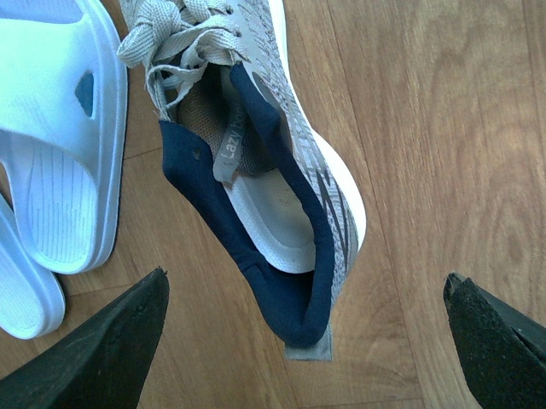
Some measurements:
Guess how far the grey sneaker seen at (x=281, y=170) is from the lens. In metres, please. Number only. -> 0.148
Give the lateral move that would center the gripper on the grey sneaker seen at (x=281, y=170). In metres, please. Number only. Count left as positive. -> 0.005
For the grey sneaker seen at (x=281, y=170), give the up-or-down offset from the gripper's boresight in the wrist image. In metres, please. Number only. Positive means down. -> -0.010
